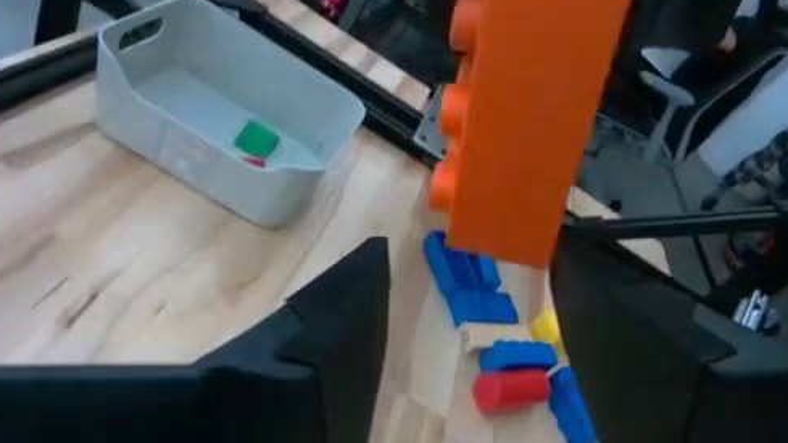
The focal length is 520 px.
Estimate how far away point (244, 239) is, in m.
0.422
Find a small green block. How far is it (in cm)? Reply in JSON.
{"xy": [257, 137], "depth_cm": 48.9}
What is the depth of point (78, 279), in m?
0.330
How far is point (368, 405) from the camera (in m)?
0.084
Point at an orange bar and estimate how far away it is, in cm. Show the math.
Pixel: (545, 55)
Endpoints: (453, 37), (607, 75)
Size in pixels = √((607 − 453)² + (75 − 37)²) = 159 px
Real size ≈ 2.6 cm
Depth = focal length × real size / size in pixels = 520 × 2.6 / 159 = 8.5 cm
